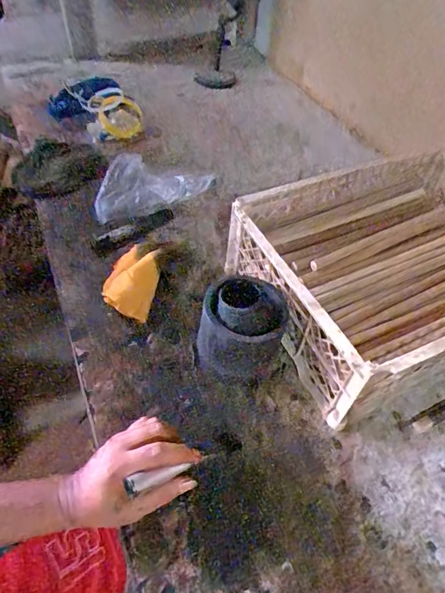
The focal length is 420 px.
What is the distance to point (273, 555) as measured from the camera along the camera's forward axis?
0.433 m

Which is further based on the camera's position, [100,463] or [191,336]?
[191,336]

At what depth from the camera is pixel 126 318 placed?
592mm

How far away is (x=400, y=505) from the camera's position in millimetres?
469

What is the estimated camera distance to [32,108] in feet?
2.860

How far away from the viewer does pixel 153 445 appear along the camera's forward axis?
1.338 feet

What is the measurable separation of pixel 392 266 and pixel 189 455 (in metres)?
0.392

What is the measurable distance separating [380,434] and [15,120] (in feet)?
3.337

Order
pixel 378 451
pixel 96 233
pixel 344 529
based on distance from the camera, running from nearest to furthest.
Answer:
1. pixel 344 529
2. pixel 378 451
3. pixel 96 233

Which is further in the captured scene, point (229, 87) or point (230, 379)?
point (229, 87)

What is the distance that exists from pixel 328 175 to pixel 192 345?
0.326 meters

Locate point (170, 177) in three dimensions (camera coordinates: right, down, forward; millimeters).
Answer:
(-91, -207, 739)

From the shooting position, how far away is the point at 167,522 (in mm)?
439

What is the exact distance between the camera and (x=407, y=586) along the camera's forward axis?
0.423 m

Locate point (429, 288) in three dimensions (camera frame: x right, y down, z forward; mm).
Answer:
(295, -11, 603)

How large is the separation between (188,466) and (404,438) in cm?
27.5

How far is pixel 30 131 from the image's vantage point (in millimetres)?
944

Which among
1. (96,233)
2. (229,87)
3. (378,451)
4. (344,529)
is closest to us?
(344,529)

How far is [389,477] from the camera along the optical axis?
1.605ft

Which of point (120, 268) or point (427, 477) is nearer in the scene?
point (427, 477)

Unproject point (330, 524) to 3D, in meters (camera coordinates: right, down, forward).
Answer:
(0.116, 0.245, 0.455)

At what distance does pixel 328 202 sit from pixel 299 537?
1.460 ft

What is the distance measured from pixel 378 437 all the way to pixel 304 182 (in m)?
0.362
